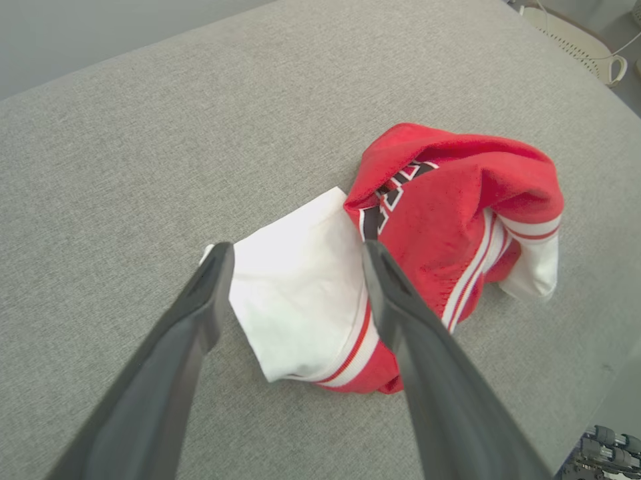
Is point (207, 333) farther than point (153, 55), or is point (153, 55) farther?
point (153, 55)

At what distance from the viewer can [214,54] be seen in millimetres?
298

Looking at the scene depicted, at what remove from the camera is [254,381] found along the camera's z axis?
19.6cm

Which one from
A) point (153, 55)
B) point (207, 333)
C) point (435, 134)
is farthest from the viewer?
point (153, 55)

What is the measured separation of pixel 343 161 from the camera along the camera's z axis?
271mm

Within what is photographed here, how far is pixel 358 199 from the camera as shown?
0.200 m

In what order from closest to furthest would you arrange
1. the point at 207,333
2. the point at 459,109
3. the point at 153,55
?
1. the point at 207,333
2. the point at 153,55
3. the point at 459,109

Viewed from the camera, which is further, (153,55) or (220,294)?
(153,55)

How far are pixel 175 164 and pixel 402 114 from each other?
21.0cm

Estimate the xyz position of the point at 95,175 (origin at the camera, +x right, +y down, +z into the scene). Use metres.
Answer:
(-0.163, -0.047, 0.218)

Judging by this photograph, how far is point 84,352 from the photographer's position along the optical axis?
0.177m

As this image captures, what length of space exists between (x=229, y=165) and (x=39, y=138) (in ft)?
0.486

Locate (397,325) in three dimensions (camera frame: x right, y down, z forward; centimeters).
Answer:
(1.8, 2.0, 8.0)

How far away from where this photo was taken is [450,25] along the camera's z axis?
1.302 ft

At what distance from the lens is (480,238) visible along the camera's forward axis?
177 mm

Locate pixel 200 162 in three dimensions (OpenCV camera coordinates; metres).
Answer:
(-0.092, -0.060, 0.241)

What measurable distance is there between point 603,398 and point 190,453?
1.010 feet

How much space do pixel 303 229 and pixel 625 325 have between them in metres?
0.295

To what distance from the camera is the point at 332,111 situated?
29.0cm

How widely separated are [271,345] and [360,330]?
0.167ft

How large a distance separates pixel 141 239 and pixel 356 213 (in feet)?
0.470

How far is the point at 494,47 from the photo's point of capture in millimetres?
398

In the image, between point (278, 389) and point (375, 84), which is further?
point (375, 84)
